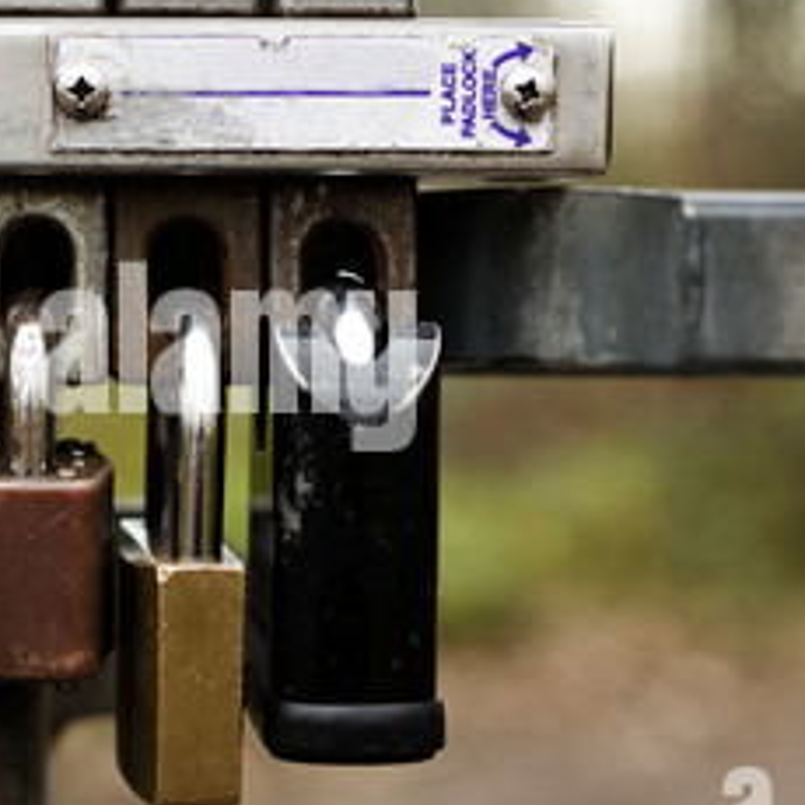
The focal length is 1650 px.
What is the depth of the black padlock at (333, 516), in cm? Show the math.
Edge pixels: (342, 285), (346, 765)
Actual size: about 20.2 cm
Apparent size = sqrt((346 - 342)^2 + (765 - 285)^2) = 480 px
Depth = focal length * actual size / apparent size = 1650 * 20.2 / 480 = 69.4 cm
